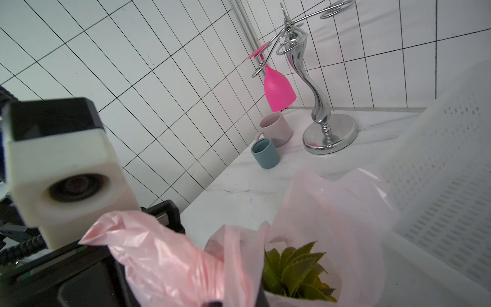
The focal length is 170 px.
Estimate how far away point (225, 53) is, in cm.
69.0
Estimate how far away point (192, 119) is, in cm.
67.3
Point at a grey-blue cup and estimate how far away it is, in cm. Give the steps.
Location: (263, 149)
Opposite edges: (258, 140), (273, 166)
Apparent size = √((273 - 258)² + (166 - 140)²) = 30 px
Physical size ≈ 9.7 cm
Distance = focal length × physical size / apparent size = 170 × 9.7 / 30 = 55.0 cm
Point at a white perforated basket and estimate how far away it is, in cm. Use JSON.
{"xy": [435, 166], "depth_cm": 28.4}
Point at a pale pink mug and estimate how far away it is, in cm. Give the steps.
Location: (275, 128)
Opposite edges: (259, 124), (292, 133)
Apparent size = √((292 - 259)² + (133 - 124)²) = 34 px
Physical size ≈ 12.7 cm
Distance = focal length × physical size / apparent size = 170 × 12.7 / 34 = 63.5 cm
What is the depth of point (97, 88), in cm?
51.6
